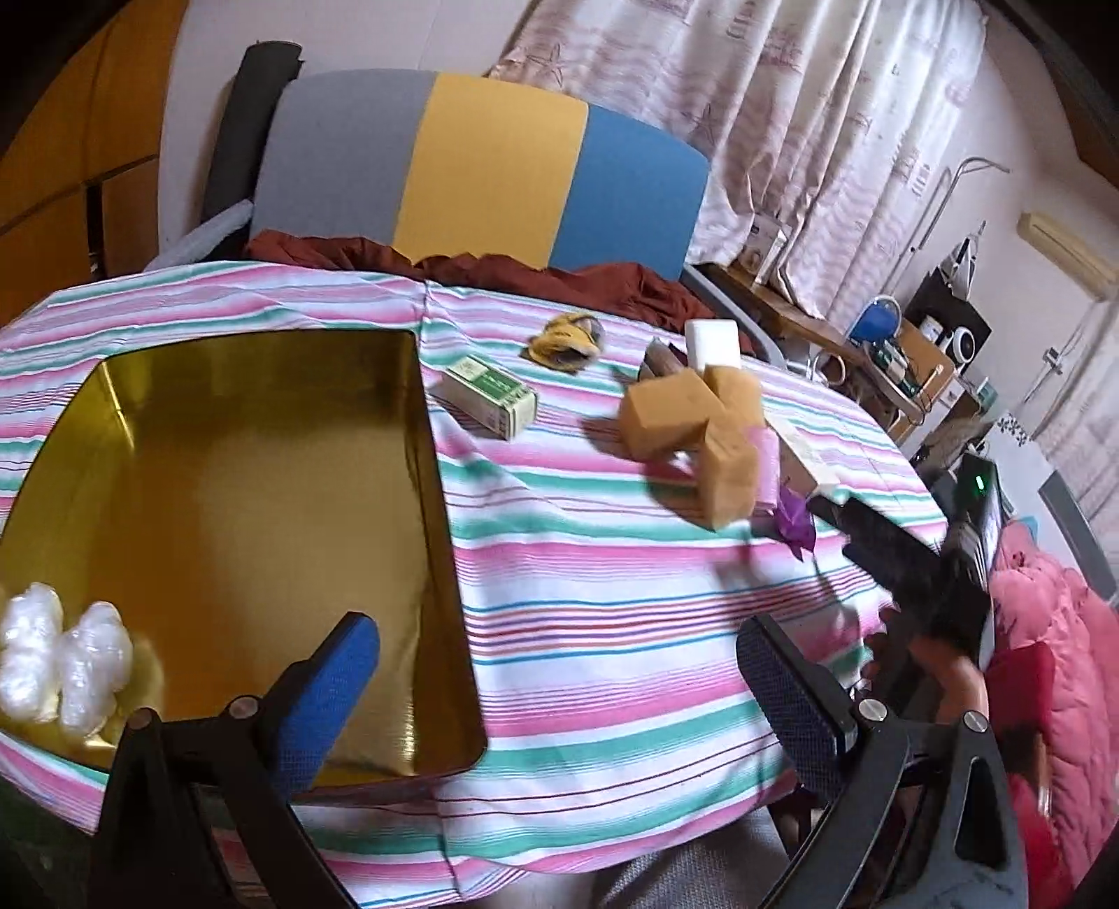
1. To get to the gold tray near (210, 364), must the yellow wrapper move right or left in the picture?
a: left b: right
a
2. For the white block near (712, 343) to end up at the small green-white box near (490, 399), does it shift right or left?
a: right b: left
b
3. is the gold tray near (210, 364) farther from the camera than the yellow wrapper or closer? choose one please
a: farther b: closer
b
